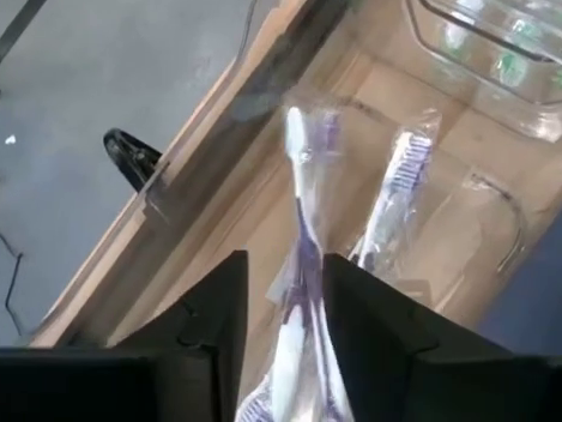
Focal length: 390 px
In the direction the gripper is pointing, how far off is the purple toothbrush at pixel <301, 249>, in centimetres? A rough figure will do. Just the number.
9
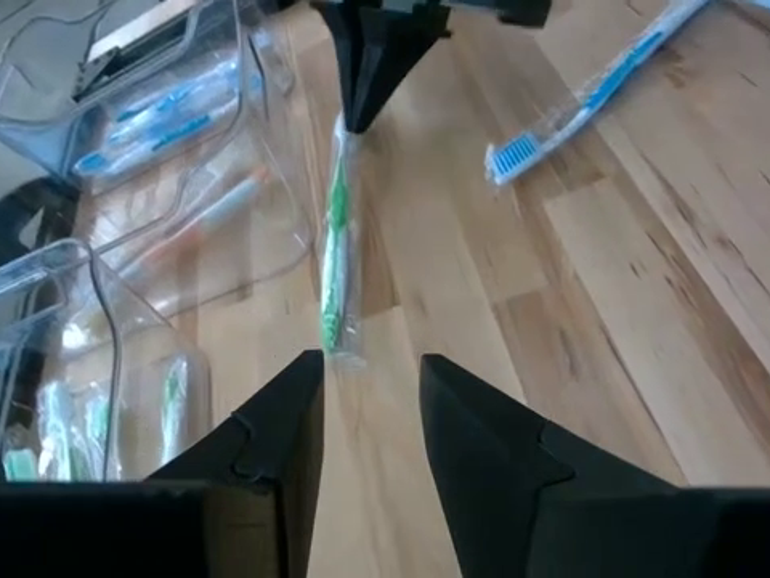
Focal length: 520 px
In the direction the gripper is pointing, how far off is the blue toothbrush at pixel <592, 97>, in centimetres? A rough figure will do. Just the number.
21
